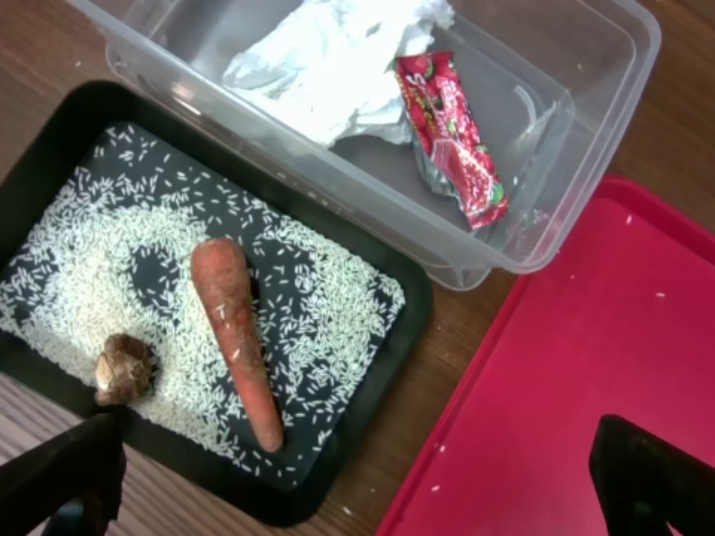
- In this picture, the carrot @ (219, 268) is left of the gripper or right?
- left
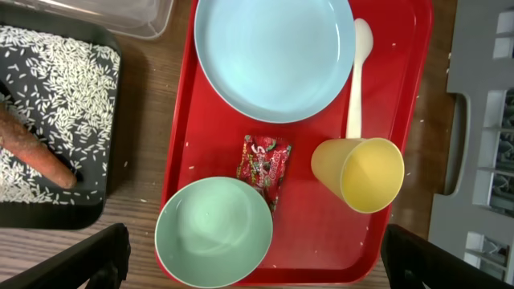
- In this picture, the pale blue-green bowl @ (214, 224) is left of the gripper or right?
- left
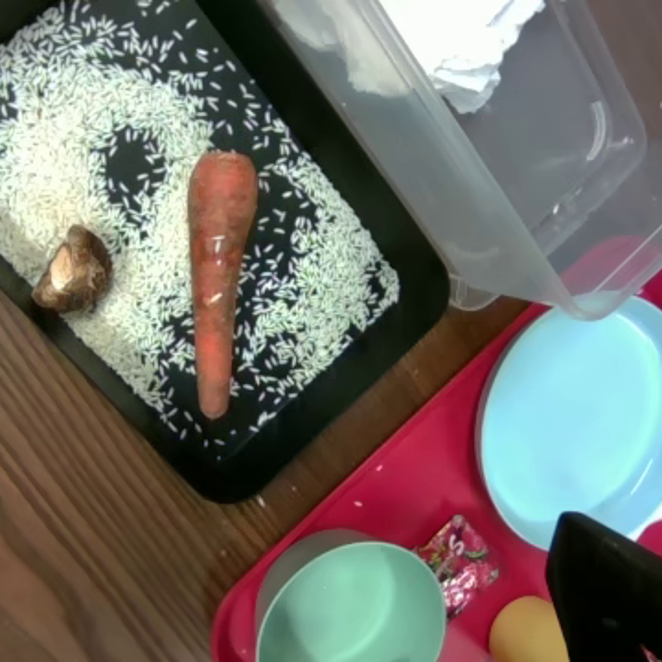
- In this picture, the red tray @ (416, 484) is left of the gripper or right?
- right
